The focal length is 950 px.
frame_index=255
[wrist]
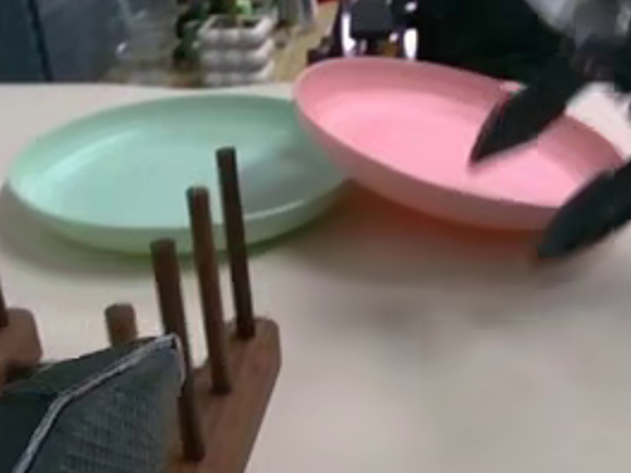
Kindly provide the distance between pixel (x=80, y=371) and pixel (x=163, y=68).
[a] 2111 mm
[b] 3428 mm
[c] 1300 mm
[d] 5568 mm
[c] 1300 mm
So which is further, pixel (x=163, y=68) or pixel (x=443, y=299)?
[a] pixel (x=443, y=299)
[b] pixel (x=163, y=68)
[b] pixel (x=163, y=68)
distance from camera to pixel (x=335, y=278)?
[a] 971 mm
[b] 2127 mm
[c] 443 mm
[c] 443 mm
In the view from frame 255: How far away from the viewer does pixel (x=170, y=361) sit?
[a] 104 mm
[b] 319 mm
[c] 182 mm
[a] 104 mm
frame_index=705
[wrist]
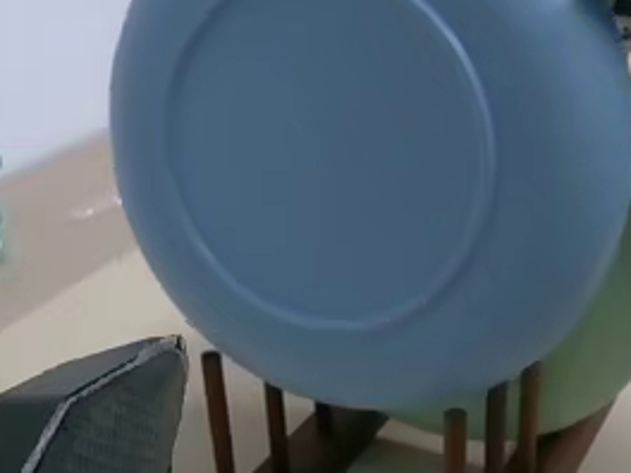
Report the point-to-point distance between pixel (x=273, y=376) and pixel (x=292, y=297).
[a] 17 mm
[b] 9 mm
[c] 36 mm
[c] 36 mm
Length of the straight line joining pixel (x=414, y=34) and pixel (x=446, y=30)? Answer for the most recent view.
9 mm
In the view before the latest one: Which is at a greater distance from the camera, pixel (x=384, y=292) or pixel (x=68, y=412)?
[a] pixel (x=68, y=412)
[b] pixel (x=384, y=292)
[b] pixel (x=384, y=292)
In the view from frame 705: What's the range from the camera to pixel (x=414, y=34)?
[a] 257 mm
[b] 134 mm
[a] 257 mm
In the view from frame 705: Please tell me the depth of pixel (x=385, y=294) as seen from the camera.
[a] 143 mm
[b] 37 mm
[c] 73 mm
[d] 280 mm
[d] 280 mm
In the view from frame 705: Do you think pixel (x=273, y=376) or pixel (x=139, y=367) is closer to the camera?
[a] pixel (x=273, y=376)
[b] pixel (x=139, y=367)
[b] pixel (x=139, y=367)
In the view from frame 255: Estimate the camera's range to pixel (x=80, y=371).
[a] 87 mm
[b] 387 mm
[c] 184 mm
[a] 87 mm
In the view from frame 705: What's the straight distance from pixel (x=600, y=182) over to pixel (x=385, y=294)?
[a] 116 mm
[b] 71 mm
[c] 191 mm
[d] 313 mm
[b] 71 mm
